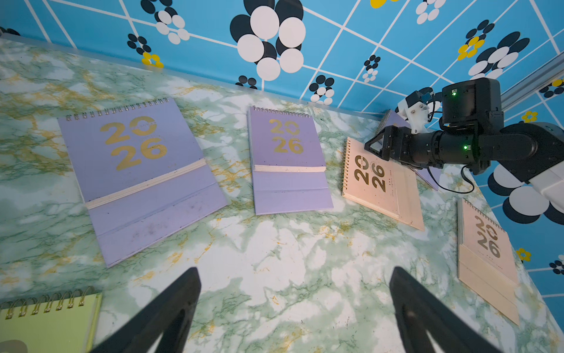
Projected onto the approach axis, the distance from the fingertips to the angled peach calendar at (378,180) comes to 34 cm.
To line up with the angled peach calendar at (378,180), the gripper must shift right.
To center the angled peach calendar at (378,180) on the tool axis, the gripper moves 20 cm to the right and 15 cm down.
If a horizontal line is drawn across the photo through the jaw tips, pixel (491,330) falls below it.
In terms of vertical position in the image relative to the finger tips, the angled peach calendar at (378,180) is further up.
